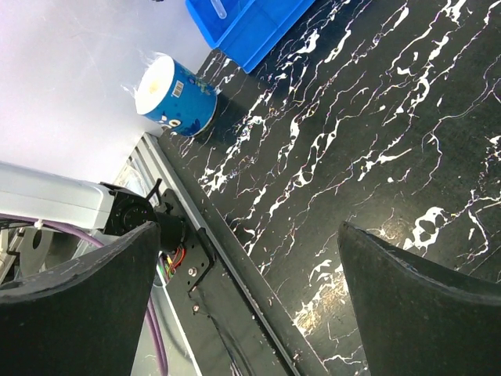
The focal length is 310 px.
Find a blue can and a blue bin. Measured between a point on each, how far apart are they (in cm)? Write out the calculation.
Blue can: at (173, 97), depth ≈ 50.2 cm
Blue bin: at (254, 23), depth ≈ 46.3 cm
Gap across the image ≈ 16.7 cm
Depth gap = 50.2 − 46.3 = 3.9 cm
Distance = √(gap across the image² + depth gap²) = √(16.7² + 3.9²) = 17.1 cm
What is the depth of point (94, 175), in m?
0.73
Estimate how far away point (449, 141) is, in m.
0.30
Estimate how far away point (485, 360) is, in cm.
6.0
